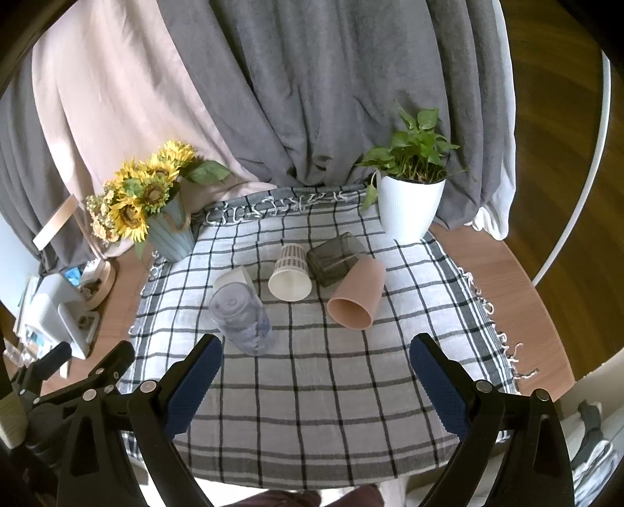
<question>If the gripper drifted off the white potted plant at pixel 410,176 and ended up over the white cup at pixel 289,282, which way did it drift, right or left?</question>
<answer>left</answer>
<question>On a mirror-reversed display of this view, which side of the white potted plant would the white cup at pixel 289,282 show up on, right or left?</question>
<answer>right</answer>
